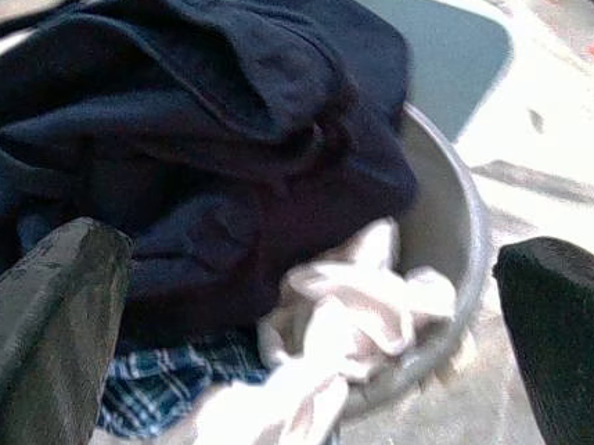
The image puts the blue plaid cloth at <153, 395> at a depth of 263 millimeters.
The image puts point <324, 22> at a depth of 374 millimeters.
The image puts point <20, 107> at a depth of 246 millimeters.
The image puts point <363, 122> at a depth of 299 millimeters.
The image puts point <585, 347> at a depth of 77 millimeters.
